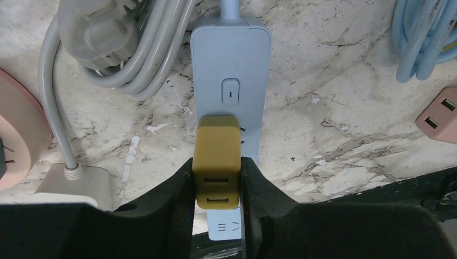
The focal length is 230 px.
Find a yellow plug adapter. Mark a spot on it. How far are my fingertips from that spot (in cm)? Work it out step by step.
Where the fingertips would meet: pixel (219, 161), depth ≈ 14.9 cm
Yellow plug adapter: pixel (216, 164), depth ≈ 12.1 cm
Forward = object depth - fingertip depth = 12.1 - 14.9 = -2.8 cm
Right of the fingertips ≈ 0.0 cm
Down from the fingertips ≈ -0.2 cm
Total distance = sqrt(forward^2 + right^2 + down^2) = sqrt((-2.8)^2 + 0.0^2 + (-0.2)^2) = 2.8 cm
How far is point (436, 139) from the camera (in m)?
0.19
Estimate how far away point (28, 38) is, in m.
0.14
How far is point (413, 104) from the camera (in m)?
0.20
